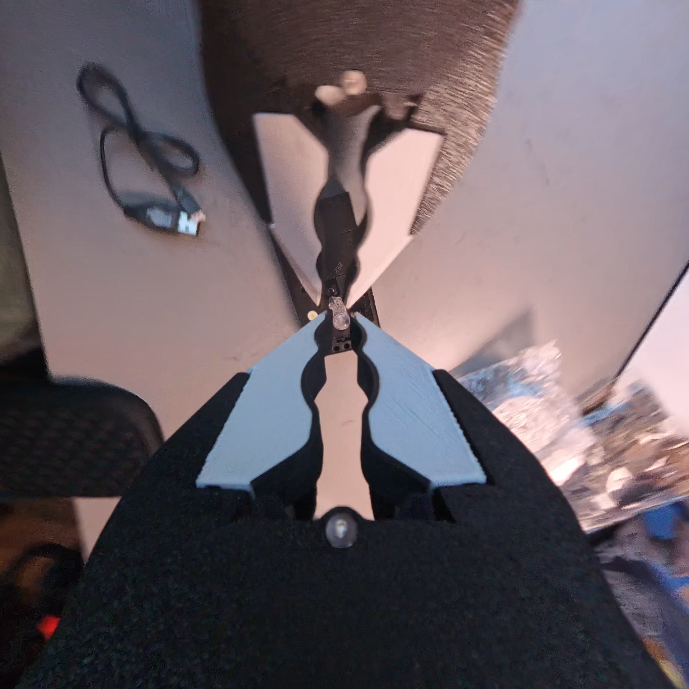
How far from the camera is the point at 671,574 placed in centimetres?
28.3

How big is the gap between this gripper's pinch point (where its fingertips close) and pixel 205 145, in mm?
150

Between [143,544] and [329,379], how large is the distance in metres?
0.206

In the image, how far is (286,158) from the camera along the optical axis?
4.28 inches

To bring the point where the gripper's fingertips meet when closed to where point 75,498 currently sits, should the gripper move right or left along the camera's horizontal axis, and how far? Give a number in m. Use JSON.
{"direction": "left", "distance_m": 0.292}

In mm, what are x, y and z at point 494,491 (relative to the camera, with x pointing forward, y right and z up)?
(62, 32, -31)

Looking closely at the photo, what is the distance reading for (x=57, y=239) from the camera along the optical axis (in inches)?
8.26

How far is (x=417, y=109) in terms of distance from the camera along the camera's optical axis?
3.80 inches

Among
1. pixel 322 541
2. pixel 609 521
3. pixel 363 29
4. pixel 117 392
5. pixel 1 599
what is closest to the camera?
pixel 322 541

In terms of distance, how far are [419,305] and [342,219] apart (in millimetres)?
89

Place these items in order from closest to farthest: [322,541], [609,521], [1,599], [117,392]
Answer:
[322,541] < [117,392] < [609,521] < [1,599]

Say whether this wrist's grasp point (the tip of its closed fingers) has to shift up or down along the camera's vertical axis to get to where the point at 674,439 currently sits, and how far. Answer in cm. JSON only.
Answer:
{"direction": "down", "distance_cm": 10.1}

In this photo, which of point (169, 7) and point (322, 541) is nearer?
point (322, 541)

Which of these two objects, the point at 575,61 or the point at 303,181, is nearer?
the point at 303,181

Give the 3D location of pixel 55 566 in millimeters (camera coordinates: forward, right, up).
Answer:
(757, -756, -582)

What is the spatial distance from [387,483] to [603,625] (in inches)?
1.61

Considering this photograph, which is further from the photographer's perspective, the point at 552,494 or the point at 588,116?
the point at 588,116

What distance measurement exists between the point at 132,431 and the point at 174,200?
0.657 feet

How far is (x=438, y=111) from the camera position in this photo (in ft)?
0.317

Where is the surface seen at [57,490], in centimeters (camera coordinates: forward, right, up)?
(28.5, -28.3, -14.3)

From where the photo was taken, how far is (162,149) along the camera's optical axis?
7.42 inches

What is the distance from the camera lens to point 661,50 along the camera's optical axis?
0.552 feet

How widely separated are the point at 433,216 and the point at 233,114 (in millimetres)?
147

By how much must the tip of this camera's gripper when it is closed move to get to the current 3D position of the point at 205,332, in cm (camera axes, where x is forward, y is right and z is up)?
(8.7, -11.5, -0.5)

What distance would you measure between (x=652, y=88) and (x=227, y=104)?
25.1 cm

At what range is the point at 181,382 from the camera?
0.259 meters

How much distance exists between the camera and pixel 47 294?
8.87 inches
